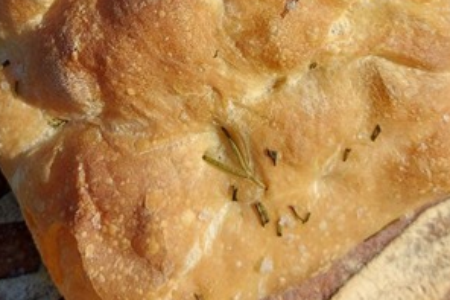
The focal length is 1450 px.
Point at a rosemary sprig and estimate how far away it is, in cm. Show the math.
Location: (239, 159)
Endpoints: (219, 127), (262, 189)
Size in the image = sqrt((262 - 219)**2 + (189 - 127)**2) = 75 px
Real size ~ 2.5 cm
Distance = focal length * real size / size in the image = 1450 * 2.5 / 75 = 48.3 cm
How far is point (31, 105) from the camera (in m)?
0.49
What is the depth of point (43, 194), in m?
0.48
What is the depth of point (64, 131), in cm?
48.7
